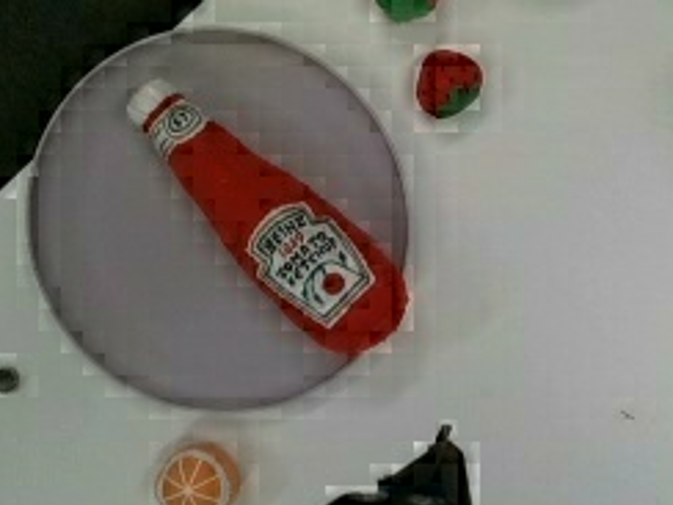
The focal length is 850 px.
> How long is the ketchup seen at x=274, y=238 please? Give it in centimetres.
21.1 cm
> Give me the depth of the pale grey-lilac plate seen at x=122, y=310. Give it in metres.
0.538 m
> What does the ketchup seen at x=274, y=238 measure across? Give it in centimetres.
5.6 cm
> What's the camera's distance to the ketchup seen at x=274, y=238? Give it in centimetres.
49.6 cm
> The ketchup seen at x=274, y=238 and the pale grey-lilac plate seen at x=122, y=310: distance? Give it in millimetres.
118 mm
